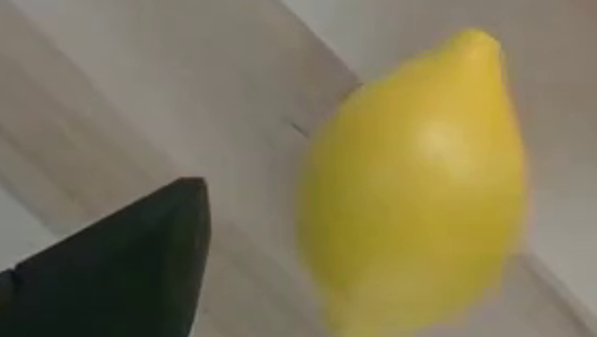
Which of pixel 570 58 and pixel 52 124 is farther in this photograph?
pixel 52 124

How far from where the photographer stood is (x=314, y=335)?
16.7 cm

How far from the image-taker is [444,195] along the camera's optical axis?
0.119m

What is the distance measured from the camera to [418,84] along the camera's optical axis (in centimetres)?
12.5

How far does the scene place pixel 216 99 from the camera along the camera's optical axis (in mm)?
159

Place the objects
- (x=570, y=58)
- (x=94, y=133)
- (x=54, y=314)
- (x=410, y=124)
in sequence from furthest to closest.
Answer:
(x=94, y=133), (x=570, y=58), (x=410, y=124), (x=54, y=314)

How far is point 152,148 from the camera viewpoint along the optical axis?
0.164m

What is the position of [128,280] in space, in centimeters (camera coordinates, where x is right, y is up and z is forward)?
(-1.9, -1.3, 8.5)

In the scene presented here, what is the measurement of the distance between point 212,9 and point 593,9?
0.275ft

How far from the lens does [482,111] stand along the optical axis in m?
0.123

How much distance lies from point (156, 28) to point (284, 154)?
0.132ft

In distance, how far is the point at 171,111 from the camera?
16.2 centimetres

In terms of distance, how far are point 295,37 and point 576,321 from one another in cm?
9.1

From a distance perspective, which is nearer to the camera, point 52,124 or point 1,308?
point 1,308

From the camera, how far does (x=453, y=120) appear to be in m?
0.122

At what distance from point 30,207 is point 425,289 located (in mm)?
98

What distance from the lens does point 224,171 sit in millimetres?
162

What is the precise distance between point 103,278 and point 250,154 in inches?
3.26

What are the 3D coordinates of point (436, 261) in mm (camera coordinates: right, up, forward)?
(24, -16, 122)

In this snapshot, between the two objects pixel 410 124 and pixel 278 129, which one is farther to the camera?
pixel 278 129

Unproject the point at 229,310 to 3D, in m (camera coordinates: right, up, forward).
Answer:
(-0.015, -0.032, 0.169)

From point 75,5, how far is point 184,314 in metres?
0.089

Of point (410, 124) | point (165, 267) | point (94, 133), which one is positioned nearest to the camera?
point (165, 267)
